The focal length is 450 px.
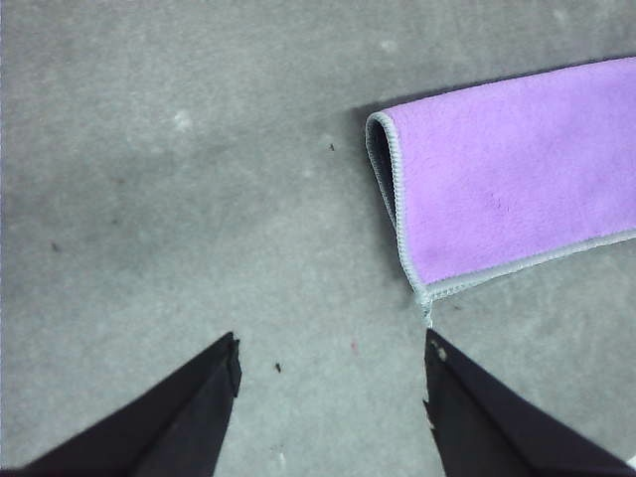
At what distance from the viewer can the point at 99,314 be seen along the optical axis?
0.221 metres

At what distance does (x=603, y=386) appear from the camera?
30.6cm

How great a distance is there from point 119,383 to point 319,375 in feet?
0.332

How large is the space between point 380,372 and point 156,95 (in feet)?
0.632

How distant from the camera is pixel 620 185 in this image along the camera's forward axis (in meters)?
0.303

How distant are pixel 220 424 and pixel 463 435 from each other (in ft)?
0.182

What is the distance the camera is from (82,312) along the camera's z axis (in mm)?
219

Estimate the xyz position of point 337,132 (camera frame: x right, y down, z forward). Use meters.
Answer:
(0.004, -0.060, 0.258)

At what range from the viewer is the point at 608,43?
1.036 ft

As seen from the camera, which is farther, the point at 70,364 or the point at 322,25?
the point at 322,25

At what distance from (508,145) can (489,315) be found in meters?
0.105

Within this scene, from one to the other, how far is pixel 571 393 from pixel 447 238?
142mm

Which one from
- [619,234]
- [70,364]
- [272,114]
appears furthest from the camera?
[619,234]

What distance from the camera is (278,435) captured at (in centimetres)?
24.3

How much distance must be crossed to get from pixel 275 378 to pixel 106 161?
5.54 inches

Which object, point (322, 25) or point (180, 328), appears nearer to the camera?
point (180, 328)

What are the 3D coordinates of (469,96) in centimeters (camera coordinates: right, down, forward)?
(8.0, -8.2, 26.3)

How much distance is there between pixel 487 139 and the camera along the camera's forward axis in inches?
10.56

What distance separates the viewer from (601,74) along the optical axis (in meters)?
0.299

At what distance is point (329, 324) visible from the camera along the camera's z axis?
0.831ft

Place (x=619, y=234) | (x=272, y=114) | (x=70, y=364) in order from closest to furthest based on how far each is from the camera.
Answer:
(x=70, y=364) < (x=272, y=114) < (x=619, y=234)

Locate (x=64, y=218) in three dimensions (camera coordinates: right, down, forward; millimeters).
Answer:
(-128, -9, 218)

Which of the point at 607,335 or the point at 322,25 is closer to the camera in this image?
the point at 322,25
